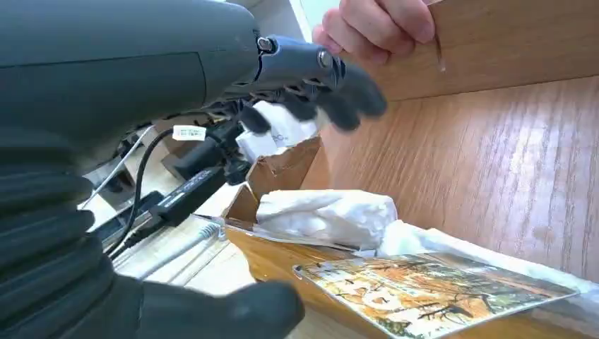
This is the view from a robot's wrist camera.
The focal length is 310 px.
- the surface at [126, 182] camera range: 60.0 centimetres
- camera-to-surface at [169, 278] distance: 30.4 centimetres
- estimated 3D distance, the surface at [169, 278] to the surface at [126, 182]: 37.2 centimetres
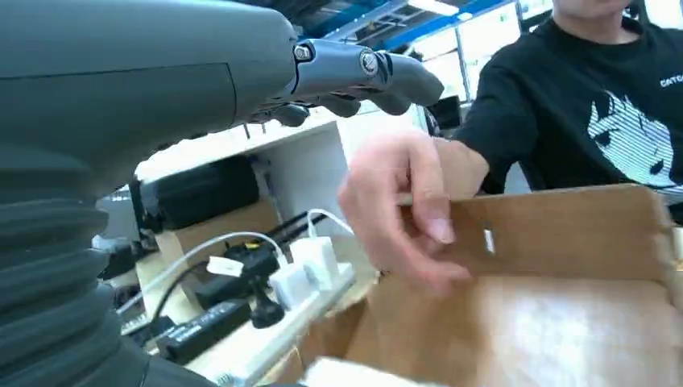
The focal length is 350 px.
- the surface at [486, 268] camera range: 27.1 centimetres
- camera-to-surface at [569, 215] distance: 22.5 centimetres
- estimated 3D distance, the surface at [418, 118] to the surface at [569, 215]: 35.9 centimetres
